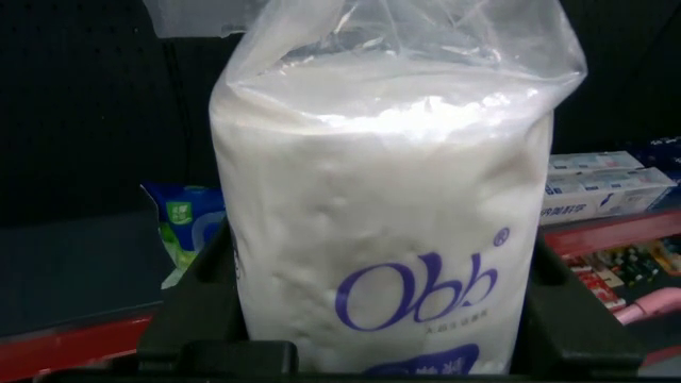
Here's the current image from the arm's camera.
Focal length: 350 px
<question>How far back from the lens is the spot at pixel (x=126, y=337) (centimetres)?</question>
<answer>34.4 cm</answer>
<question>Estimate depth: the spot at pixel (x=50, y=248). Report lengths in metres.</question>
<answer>0.393 m</answer>
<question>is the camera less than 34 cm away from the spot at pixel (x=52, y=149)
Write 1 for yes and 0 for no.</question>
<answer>0</answer>
